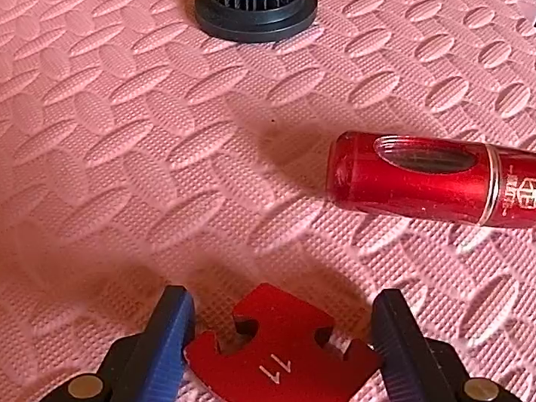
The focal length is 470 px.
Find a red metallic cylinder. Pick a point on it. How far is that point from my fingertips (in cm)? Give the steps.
Where the fingertips would meet: at (286, 303), depth ≈ 12.9 cm
Red metallic cylinder: at (382, 175), depth ≈ 12.9 cm
Forward = object depth - fingertip depth = 12.9 - 12.9 = 0.0 cm
Right of the fingertips ≈ 2.7 cm
Down from the fingertips ≈ -3.7 cm
Distance = √(forward² + right² + down²) = √(0.0² + 2.7² + (-3.7)²) = 4.6 cm
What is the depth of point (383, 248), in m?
0.141
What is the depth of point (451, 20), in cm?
21.7
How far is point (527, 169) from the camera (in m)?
0.127
